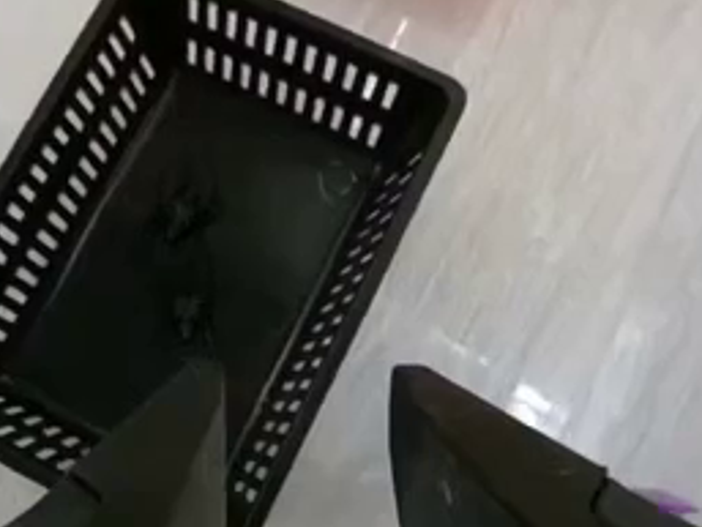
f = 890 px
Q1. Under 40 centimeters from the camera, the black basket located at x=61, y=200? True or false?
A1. True

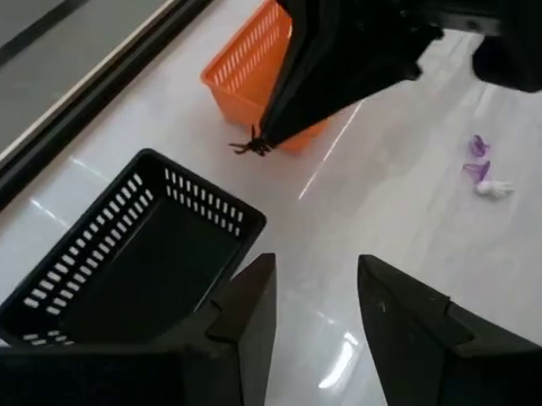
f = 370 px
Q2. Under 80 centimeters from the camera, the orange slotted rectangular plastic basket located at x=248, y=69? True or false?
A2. True

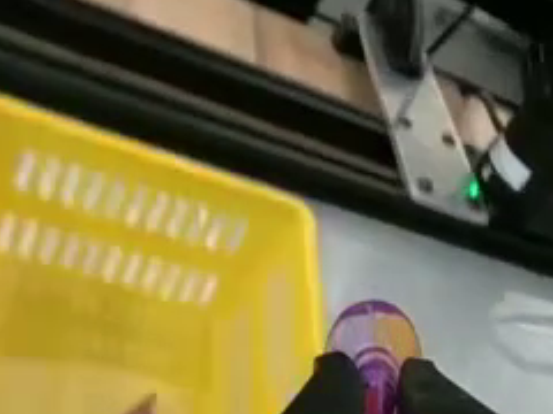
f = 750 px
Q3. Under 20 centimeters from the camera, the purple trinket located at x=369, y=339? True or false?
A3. True

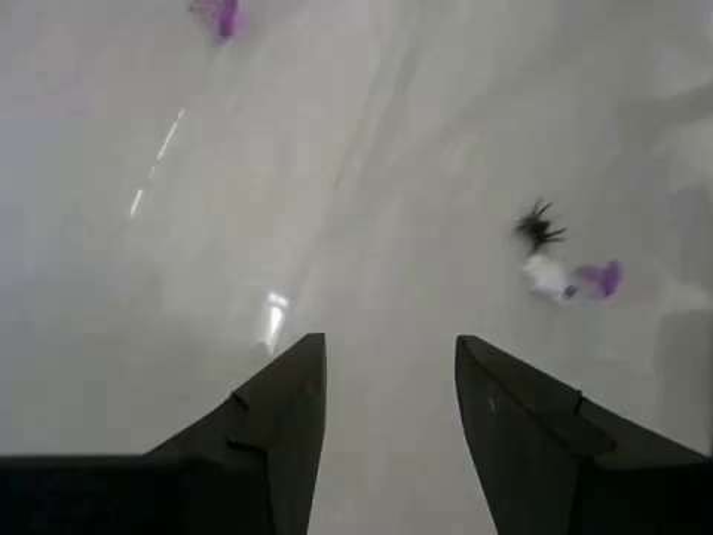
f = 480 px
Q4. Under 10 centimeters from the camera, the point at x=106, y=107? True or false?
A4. False

